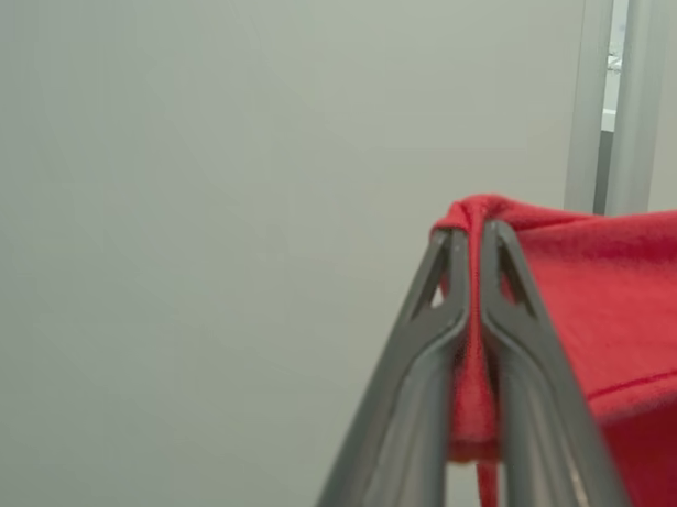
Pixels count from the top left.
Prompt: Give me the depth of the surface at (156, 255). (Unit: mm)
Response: 455 mm

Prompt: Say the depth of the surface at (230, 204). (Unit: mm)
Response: 450 mm

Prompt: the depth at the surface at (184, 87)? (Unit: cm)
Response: 43.5 cm

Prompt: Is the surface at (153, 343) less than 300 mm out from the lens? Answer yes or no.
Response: no

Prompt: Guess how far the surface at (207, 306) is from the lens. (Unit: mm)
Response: 462 mm

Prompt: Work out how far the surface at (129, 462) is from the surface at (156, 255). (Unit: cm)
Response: 16.8 cm

